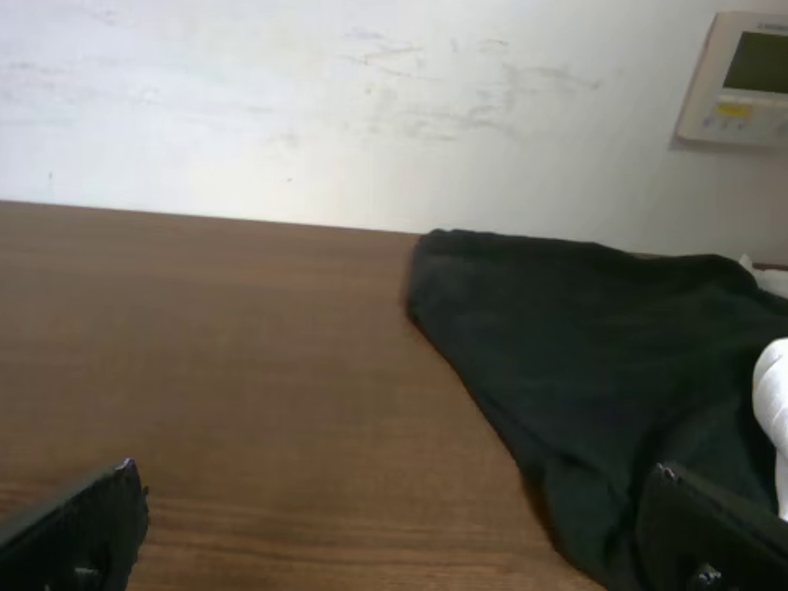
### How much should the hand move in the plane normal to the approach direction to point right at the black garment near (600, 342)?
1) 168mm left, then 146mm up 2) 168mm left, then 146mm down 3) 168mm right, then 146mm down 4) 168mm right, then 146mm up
3) 168mm right, then 146mm down

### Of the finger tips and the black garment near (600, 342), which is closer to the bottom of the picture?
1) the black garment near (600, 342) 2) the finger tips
2) the finger tips

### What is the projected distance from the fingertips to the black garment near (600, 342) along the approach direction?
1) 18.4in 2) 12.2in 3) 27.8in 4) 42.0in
2) 12.2in

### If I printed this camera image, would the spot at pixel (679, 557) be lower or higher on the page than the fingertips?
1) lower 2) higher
1) lower

